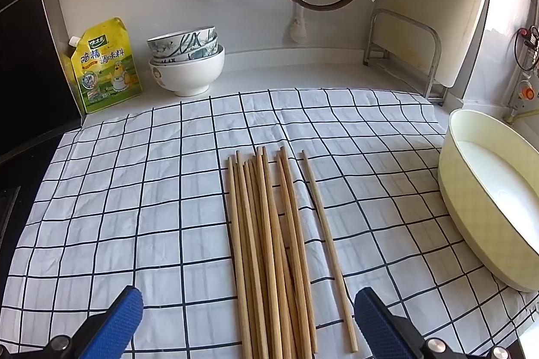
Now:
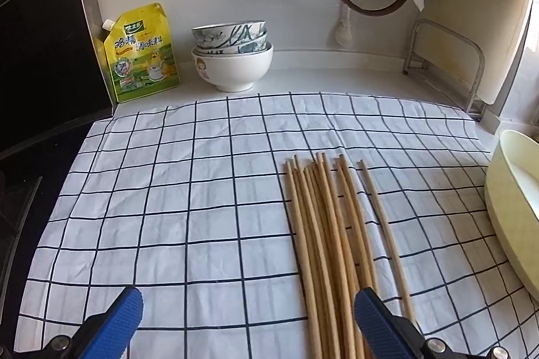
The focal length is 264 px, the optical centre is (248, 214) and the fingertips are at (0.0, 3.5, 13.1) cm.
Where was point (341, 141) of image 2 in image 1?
[285, 134]
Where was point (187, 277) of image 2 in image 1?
[136, 264]
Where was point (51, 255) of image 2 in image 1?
[27, 254]
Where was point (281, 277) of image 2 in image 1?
[216, 261]
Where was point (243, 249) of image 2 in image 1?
[183, 238]
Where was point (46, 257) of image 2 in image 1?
[23, 255]
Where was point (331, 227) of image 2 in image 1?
[263, 214]
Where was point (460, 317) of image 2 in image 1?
[402, 297]
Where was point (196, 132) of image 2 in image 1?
[151, 137]
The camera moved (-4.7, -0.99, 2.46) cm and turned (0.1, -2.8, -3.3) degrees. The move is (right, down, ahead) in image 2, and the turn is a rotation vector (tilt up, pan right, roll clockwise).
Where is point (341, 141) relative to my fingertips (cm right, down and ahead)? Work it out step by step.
Same point in image 1: (285, 134)
Lens distortion: too large to triangulate
Estimated depth ≈ 31.5 cm
Right of the camera ≈ 12.0 cm
Down from the camera ≈ -9.4 cm
From the fingertips = (right, down, depth) − fingertips = (12.0, -9.4, 31.5) − (0.0, 3.5, 13.1) = (12.0, -12.9, 18.4) cm
Between the fingers? no
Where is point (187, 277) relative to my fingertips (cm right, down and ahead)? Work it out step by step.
Same point in image 1: (136, 264)
Lens distortion: too large to triangulate
Estimated depth ≈ 21.0 cm
Right of the camera ≈ -5.0 cm
Down from the camera ≈ 5.2 cm
From the fingertips = (right, down, depth) − fingertips = (-5.0, 5.2, 21.0) − (0.0, 3.5, 13.1) = (-5.0, 1.7, 7.9) cm
Between the fingers? no
